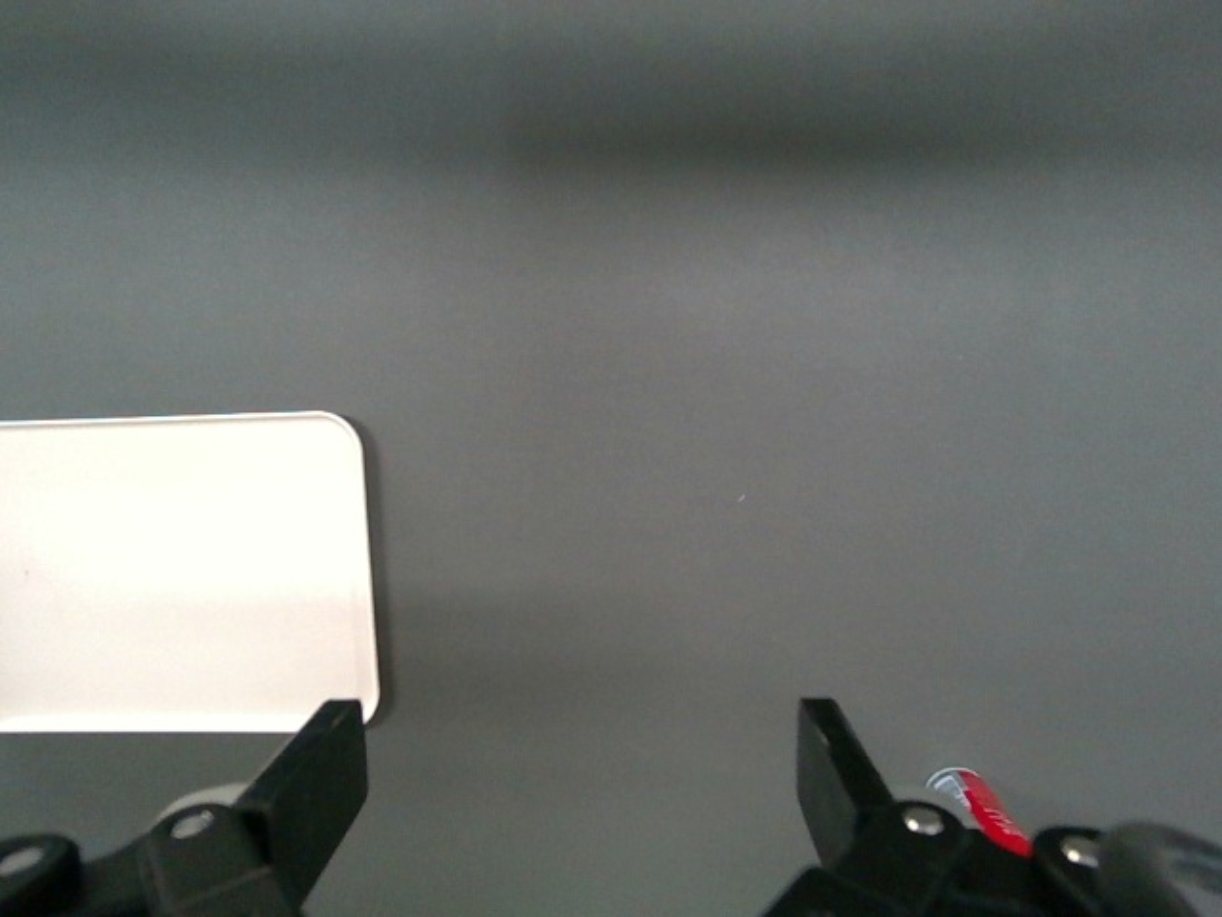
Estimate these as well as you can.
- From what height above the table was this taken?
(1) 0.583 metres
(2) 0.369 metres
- 1
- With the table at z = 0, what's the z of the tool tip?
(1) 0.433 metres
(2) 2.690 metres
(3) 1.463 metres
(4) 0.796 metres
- 1
